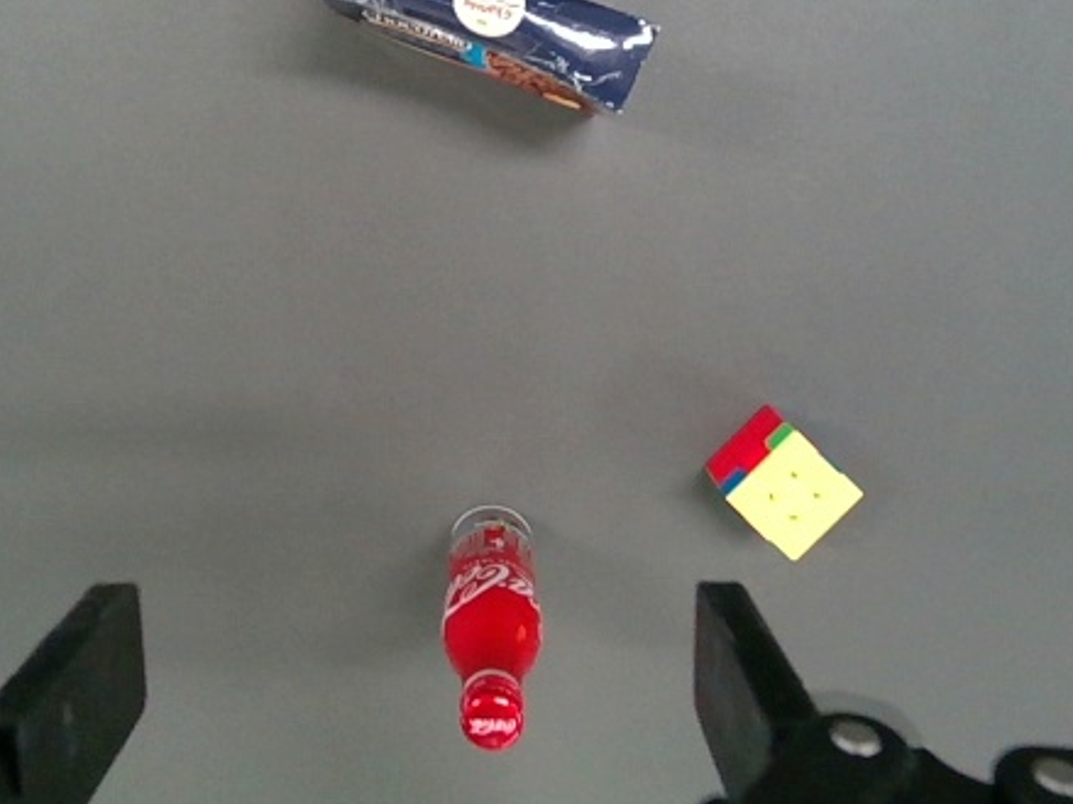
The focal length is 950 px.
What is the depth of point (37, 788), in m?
0.110
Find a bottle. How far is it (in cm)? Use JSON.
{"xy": [492, 631], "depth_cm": 46.2}
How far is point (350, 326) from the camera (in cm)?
57.8
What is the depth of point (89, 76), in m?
0.555
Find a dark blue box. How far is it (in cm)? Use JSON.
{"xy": [546, 42], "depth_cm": 42.6}
